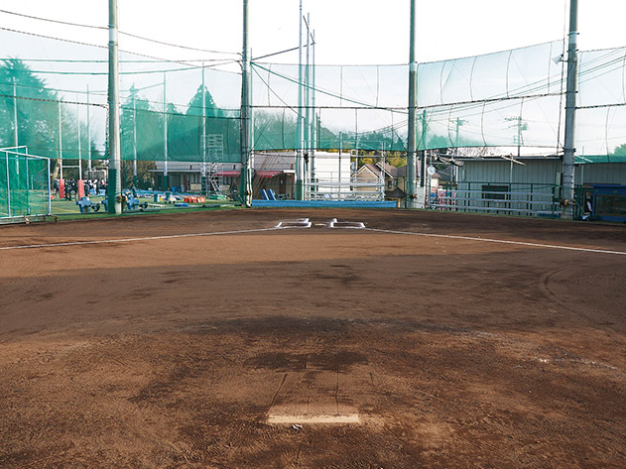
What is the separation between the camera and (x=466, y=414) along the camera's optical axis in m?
4.41

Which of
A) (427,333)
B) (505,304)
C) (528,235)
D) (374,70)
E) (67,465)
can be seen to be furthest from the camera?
(374,70)

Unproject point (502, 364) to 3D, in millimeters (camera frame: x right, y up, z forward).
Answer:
(1730, -1187, 5586)

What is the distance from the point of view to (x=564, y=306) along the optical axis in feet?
26.8

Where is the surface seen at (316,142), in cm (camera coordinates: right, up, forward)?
(21, 489, 3269)

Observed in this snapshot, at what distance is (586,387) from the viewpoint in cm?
500

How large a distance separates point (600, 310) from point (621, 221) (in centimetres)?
1799

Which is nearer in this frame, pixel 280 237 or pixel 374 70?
pixel 280 237

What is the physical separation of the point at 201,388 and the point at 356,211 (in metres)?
24.8

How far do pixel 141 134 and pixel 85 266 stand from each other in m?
17.0

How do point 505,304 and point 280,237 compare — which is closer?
point 505,304

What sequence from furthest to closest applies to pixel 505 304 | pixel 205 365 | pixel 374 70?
pixel 374 70 → pixel 505 304 → pixel 205 365

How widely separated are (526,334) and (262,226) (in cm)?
1449

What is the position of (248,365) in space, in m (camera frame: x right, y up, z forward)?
(-0.57, -1.17, 5.50)

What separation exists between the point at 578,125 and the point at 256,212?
1423cm

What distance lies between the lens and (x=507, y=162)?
35.7 m

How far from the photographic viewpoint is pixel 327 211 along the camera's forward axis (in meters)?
29.1

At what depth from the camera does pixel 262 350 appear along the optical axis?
596cm

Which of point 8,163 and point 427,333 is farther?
point 8,163

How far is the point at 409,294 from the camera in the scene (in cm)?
885

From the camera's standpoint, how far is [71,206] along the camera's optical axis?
30.2 meters

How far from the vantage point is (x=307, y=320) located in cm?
721

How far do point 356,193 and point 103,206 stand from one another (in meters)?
13.4
